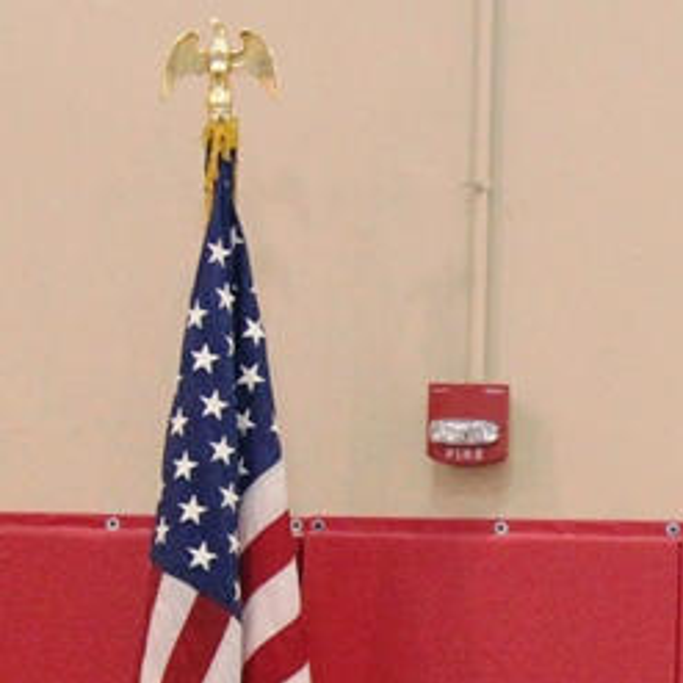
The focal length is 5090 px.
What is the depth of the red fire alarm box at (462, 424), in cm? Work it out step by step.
Endpoints: (467, 382), (467, 467)
Actual span ~ 16.6 cm
Span in the image = 467 - 382 = 85 px
Distance = focal length * actual span / span in the image = 5090 * 16.6 / 85 = 994.0 cm
